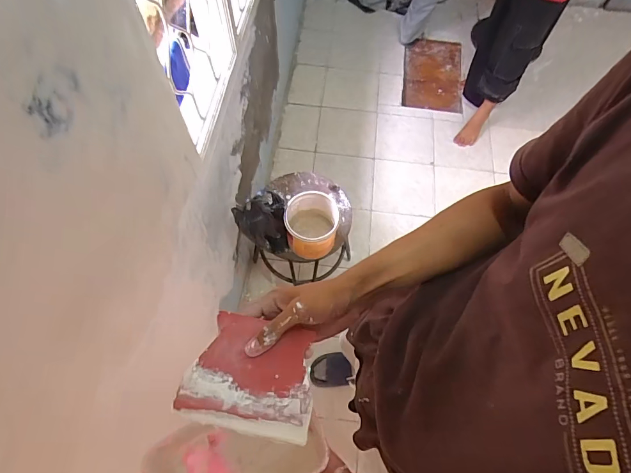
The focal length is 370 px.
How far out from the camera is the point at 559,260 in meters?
0.252

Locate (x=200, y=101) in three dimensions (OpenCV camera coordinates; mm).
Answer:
(-336, -393, 1083)

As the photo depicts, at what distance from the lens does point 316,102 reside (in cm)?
206.9

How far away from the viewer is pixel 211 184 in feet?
3.481

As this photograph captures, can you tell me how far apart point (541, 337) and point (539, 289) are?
1.30 inches

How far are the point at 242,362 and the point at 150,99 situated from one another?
52.3 cm

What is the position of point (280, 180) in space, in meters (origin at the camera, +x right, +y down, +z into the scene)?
(-0.119, -0.193, 1.279)

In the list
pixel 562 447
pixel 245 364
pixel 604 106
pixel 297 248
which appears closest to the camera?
pixel 562 447

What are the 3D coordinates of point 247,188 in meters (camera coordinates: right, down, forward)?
(-0.277, -0.193, 1.499)

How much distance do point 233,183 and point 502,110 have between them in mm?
1805

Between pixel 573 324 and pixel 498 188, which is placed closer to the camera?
pixel 573 324

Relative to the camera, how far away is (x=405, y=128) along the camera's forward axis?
1.968 meters

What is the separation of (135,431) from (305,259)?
0.641m

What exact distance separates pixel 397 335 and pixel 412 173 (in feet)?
5.110

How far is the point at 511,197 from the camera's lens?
0.449m

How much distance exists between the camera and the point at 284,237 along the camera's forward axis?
122.0 cm

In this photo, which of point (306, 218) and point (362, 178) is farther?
point (362, 178)

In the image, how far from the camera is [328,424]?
4.533 ft

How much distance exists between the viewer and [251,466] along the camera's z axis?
1.442 feet

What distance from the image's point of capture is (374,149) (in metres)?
1.928

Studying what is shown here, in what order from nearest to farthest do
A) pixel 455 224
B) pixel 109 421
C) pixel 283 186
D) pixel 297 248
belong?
pixel 455 224 → pixel 109 421 → pixel 297 248 → pixel 283 186

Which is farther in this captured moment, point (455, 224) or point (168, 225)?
point (168, 225)

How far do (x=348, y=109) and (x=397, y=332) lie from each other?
1.837 metres
